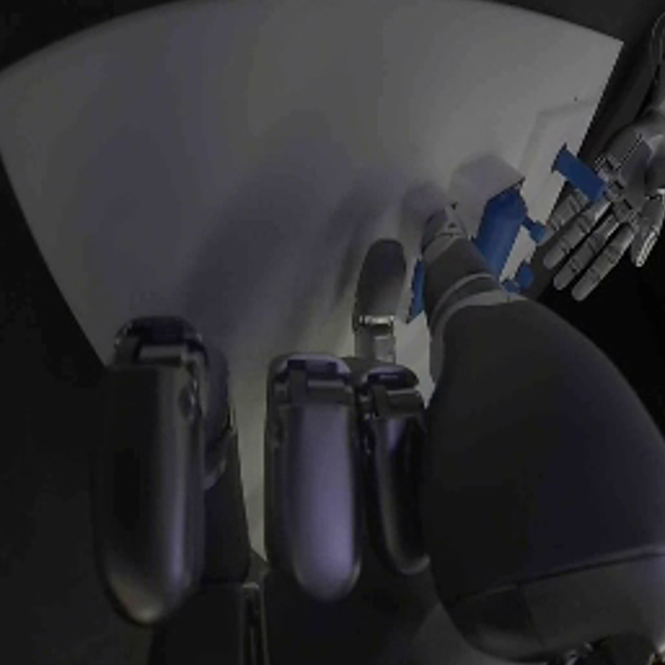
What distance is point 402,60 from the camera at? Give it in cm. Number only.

9.4

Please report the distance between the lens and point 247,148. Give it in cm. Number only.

8.3

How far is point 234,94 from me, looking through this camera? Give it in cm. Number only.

7.3

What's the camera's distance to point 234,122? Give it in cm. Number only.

7.7

